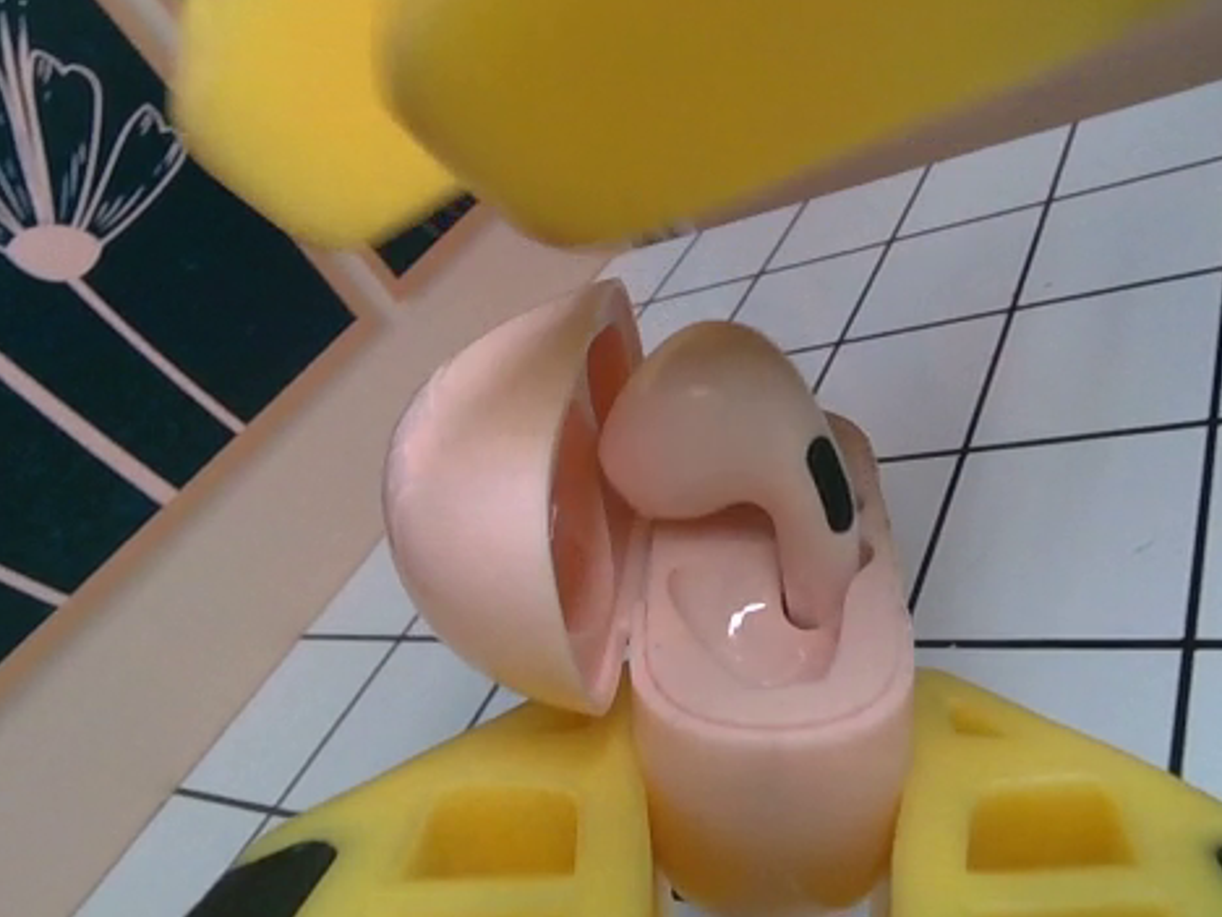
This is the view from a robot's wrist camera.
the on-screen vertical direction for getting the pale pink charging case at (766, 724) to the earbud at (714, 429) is up
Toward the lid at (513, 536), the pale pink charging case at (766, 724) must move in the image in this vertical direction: up.
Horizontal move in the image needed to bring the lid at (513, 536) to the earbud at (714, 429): right.
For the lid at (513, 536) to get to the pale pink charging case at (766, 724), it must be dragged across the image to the right.
